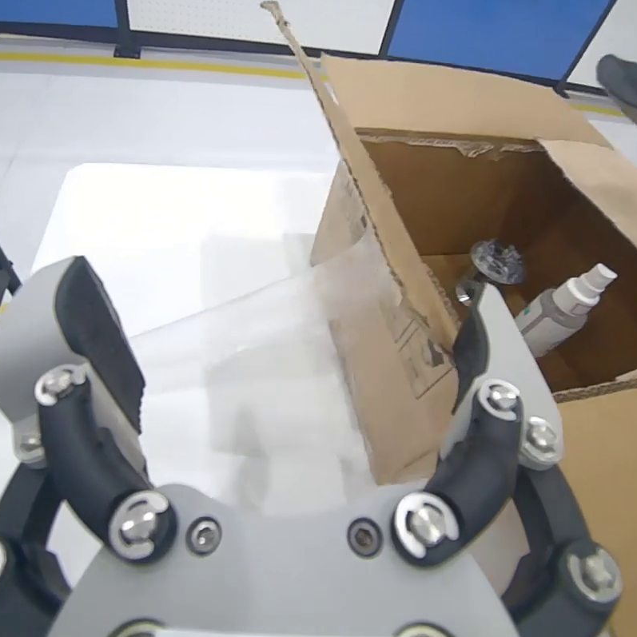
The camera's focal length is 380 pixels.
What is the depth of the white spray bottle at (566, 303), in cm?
29.1
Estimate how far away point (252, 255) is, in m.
0.420
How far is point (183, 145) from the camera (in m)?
1.635
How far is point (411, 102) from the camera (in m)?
0.347
